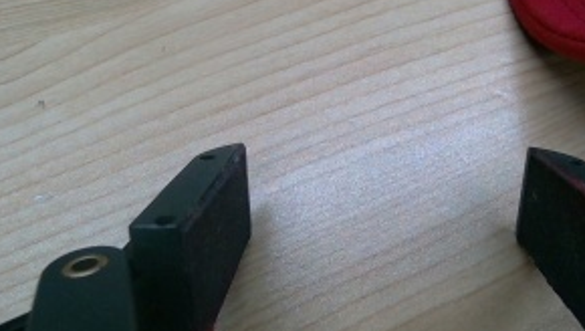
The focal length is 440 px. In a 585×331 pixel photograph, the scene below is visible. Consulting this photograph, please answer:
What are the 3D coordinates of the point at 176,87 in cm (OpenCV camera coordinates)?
(-3.3, -2.3, 13.1)

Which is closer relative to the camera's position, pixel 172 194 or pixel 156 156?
pixel 172 194

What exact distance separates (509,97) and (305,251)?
2.86 inches

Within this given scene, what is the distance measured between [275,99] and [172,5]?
54 millimetres

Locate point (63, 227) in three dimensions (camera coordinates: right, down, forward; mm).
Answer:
(-55, 15, 114)

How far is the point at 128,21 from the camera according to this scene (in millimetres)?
146

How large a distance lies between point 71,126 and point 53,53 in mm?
30

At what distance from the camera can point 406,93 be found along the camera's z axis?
0.122m

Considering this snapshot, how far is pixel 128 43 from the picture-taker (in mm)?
141

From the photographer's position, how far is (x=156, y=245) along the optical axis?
0.213ft

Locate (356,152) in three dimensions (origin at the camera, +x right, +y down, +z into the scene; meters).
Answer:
(0.017, -0.004, 0.115)

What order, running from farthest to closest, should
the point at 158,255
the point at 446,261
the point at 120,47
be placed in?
the point at 120,47 → the point at 446,261 → the point at 158,255

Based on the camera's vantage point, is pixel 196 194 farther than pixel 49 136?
No

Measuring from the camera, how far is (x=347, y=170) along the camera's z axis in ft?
0.370

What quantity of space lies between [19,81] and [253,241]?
0.088 metres

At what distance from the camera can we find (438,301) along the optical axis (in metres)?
0.095

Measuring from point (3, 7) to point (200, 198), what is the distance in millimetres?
129

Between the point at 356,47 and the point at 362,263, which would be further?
the point at 356,47

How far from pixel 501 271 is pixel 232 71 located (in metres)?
0.092

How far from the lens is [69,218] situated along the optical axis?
115 mm

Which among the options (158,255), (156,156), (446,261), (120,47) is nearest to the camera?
(158,255)

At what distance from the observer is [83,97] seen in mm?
132

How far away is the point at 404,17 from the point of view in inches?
5.38
